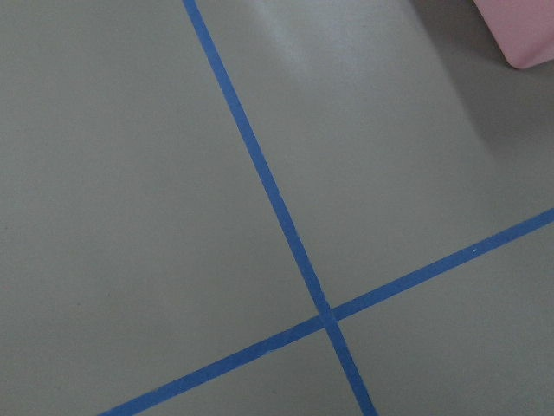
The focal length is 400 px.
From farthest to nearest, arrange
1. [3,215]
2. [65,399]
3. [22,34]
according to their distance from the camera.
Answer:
[22,34] → [3,215] → [65,399]

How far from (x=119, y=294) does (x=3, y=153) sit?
0.146 m

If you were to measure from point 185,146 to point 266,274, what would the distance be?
0.122 m

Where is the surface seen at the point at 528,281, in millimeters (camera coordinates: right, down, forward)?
(198, 56, 317)

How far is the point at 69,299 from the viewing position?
296mm

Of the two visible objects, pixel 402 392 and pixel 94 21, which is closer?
pixel 402 392

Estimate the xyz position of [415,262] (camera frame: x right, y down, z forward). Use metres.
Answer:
(0.108, 0.041, 0.316)

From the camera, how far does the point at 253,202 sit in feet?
1.048

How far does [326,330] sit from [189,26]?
0.278 meters

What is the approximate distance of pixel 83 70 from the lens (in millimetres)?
336

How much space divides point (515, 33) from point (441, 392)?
0.296 meters

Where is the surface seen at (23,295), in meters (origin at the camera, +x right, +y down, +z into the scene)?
(-0.186, 0.062, 0.295)

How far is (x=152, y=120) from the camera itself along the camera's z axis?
329 millimetres

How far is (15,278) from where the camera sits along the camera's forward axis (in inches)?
11.69

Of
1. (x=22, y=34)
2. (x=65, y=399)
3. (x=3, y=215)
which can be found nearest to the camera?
(x=65, y=399)

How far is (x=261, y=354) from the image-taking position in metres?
0.296

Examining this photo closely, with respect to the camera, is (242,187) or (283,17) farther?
(283,17)

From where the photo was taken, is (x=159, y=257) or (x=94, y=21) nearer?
(x=159, y=257)

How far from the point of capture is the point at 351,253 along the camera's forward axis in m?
0.315

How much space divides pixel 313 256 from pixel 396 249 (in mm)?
66

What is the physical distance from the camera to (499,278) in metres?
0.316

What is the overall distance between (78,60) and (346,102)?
22.9 centimetres

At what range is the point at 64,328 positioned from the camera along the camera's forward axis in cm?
29.2
